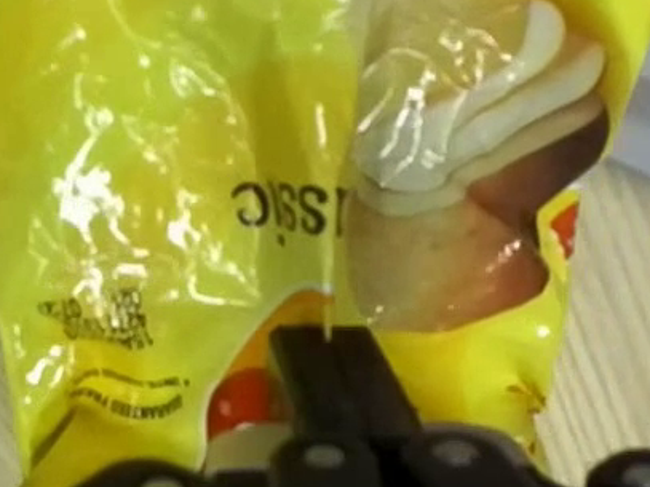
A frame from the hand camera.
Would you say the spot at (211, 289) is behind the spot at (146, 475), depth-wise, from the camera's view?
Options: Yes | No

Yes

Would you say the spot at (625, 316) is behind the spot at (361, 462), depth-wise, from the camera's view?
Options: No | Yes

Yes

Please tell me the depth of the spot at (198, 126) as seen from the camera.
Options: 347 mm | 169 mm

169 mm

